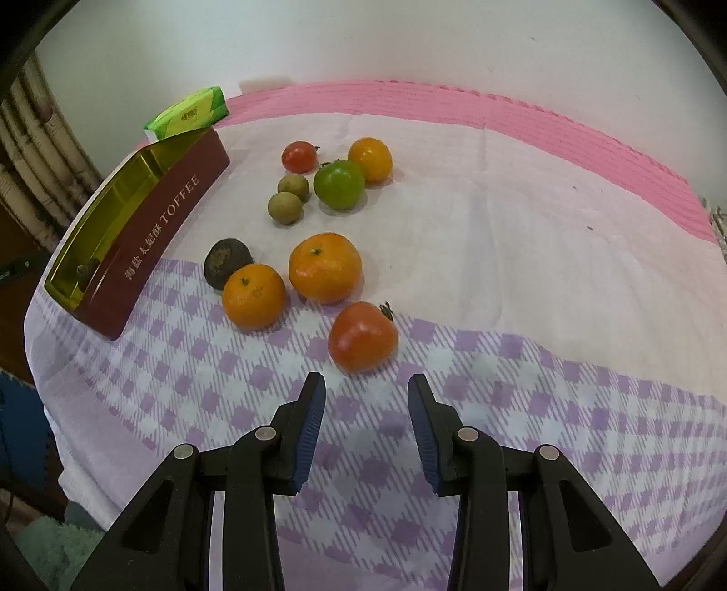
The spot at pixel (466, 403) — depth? It's about 13.0 cm away.
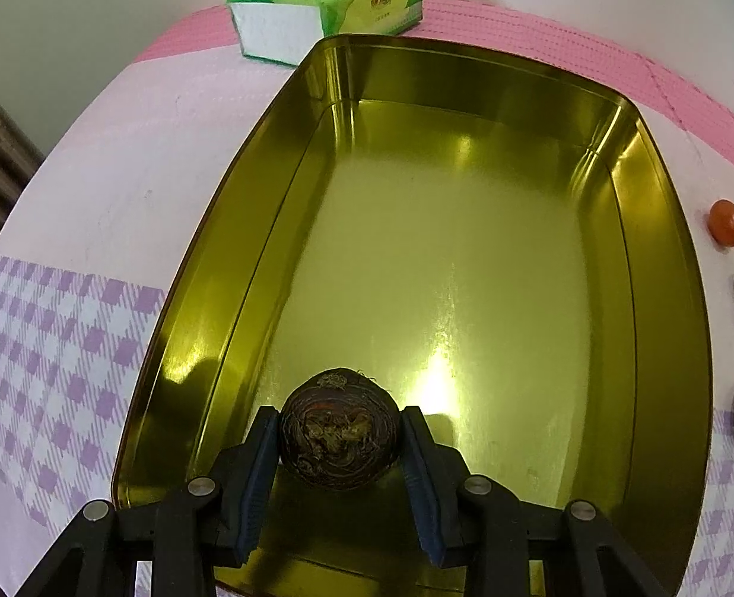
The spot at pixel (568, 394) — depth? It's about 12.8 cm away.
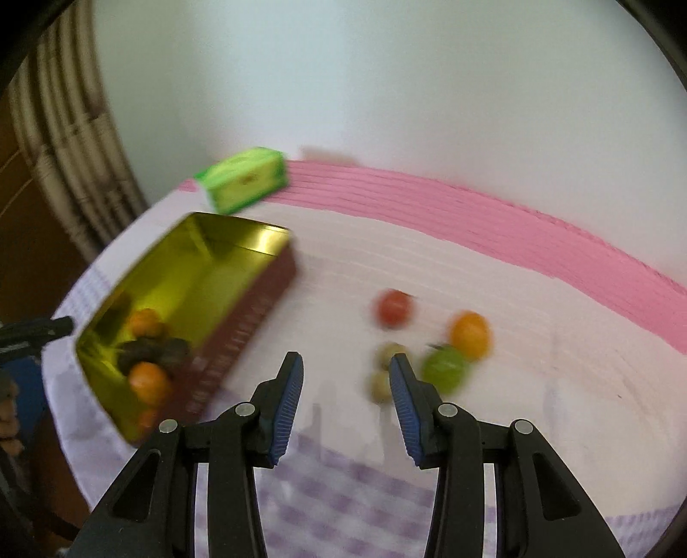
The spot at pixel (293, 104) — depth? It's about 38.9 cm away.
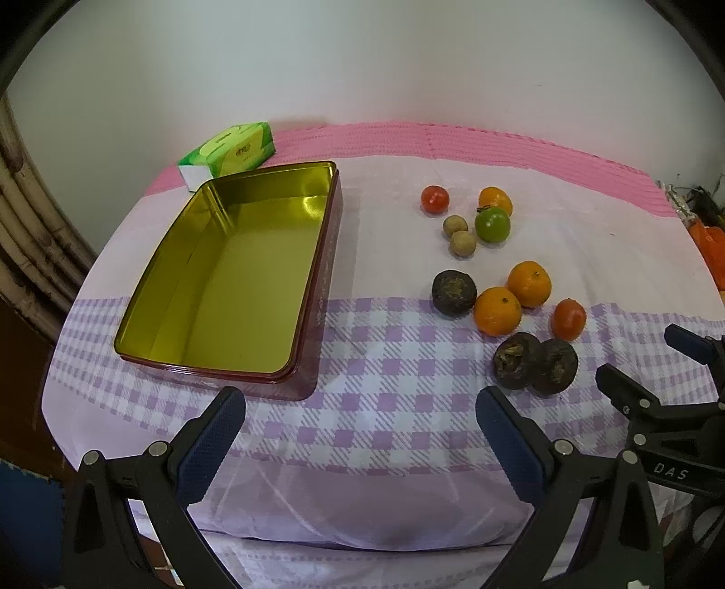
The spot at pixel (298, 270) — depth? It's about 25.3 cm away.
